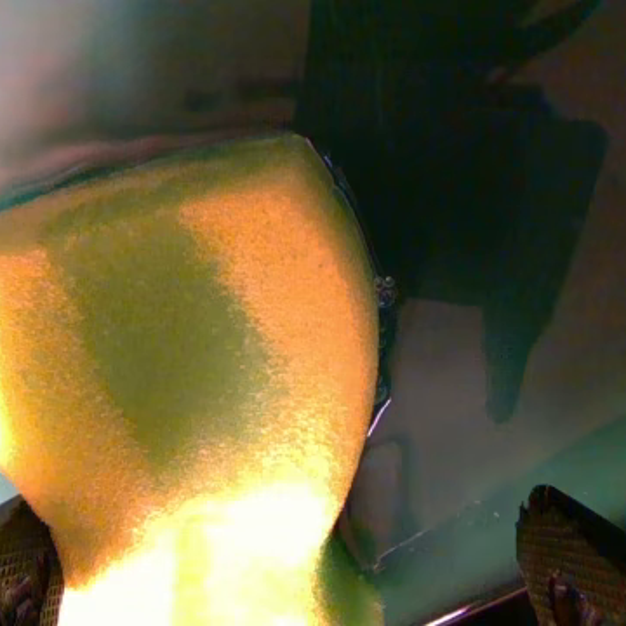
Figure out the three-component gripper-frame offset to the sponge near (188, 350). Measure in mm. -> left: 13 mm, up: 34 mm, back: 4 mm
